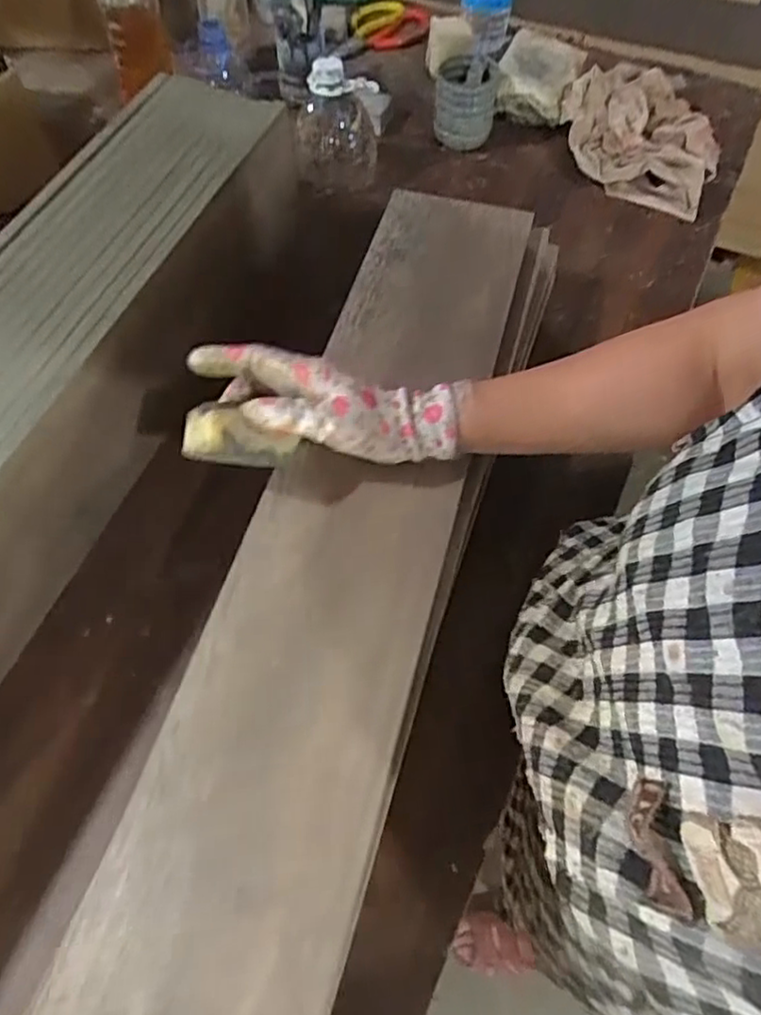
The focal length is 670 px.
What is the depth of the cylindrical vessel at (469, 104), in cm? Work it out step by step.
Edge pixels: (469, 57), (459, 151)
Actual span ≈ 11.3 cm
Span in the image = sqrt((469 - 459)^2 + (151 - 57)^2) = 95 px
Distance = focal length * actual span / span in the image = 670 * 11.3 / 95 = 79.7 cm
